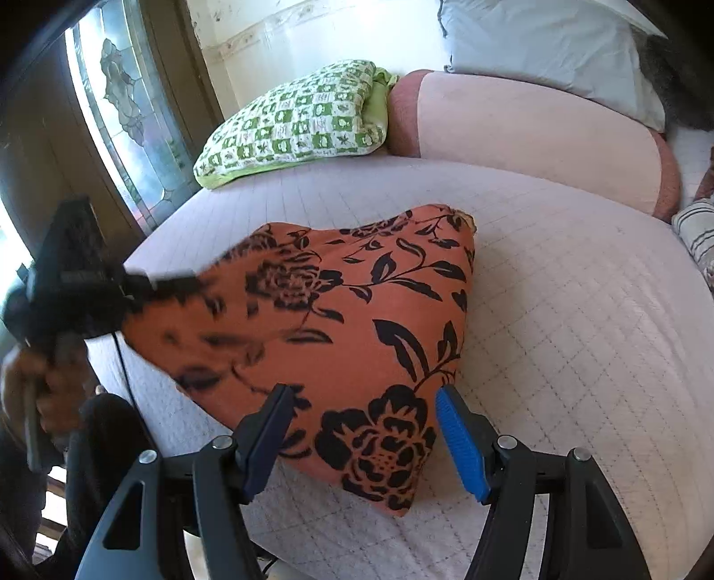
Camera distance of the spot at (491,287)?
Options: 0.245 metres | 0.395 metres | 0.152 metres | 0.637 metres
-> 0.245 metres
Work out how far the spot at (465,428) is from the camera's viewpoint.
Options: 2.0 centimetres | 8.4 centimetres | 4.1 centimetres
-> 8.4 centimetres
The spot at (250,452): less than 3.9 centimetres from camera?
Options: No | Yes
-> No
